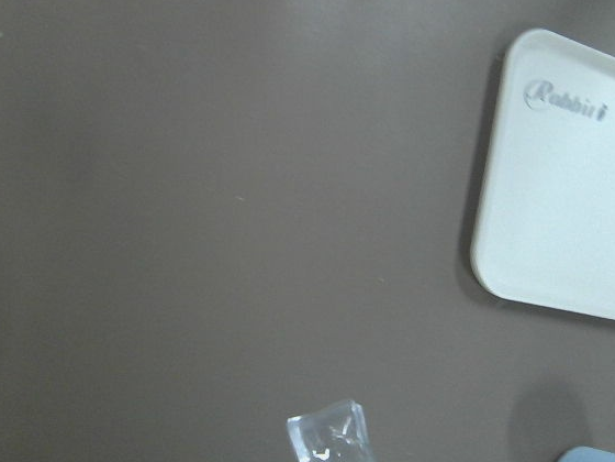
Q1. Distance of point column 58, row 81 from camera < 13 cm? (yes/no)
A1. no

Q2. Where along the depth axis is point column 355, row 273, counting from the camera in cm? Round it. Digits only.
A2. 36

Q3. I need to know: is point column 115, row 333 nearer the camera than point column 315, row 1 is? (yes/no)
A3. yes

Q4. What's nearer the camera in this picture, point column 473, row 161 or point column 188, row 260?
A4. point column 188, row 260

